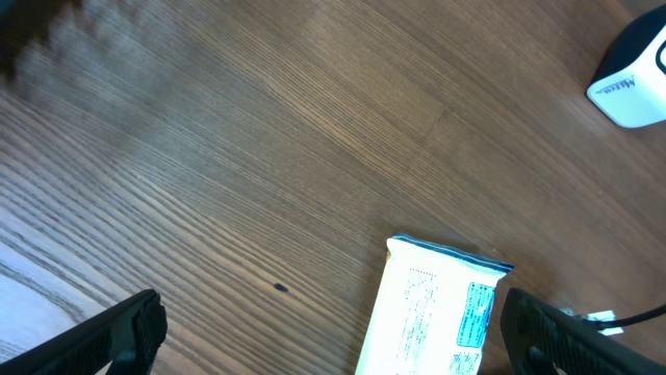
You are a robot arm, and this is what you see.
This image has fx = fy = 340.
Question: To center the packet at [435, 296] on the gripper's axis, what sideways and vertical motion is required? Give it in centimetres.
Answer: Move 9.9cm right and 16.2cm down.

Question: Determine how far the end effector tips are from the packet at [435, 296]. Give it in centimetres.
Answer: It measures 25.7cm.

